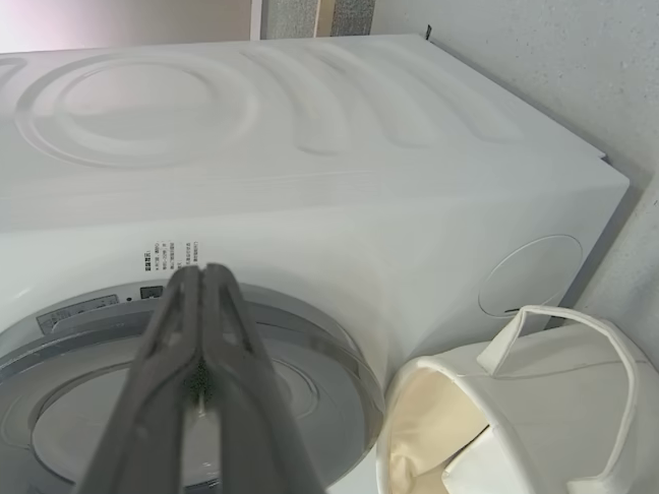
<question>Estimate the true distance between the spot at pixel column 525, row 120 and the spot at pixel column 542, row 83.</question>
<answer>8.0 centimetres</answer>
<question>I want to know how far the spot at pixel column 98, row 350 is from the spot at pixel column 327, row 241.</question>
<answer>22.0 centimetres</answer>
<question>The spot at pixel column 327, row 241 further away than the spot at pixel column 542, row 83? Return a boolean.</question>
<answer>False</answer>
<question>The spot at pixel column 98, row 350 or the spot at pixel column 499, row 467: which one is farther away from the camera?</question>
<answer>The spot at pixel column 499, row 467</answer>
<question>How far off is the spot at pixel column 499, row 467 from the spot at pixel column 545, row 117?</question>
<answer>39.9 centimetres</answer>
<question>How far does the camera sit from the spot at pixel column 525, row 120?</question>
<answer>60.8 centimetres</answer>
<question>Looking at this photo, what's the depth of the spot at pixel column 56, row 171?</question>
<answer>41.0 centimetres</answer>
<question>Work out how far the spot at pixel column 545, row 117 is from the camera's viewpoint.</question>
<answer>61.5 centimetres</answer>
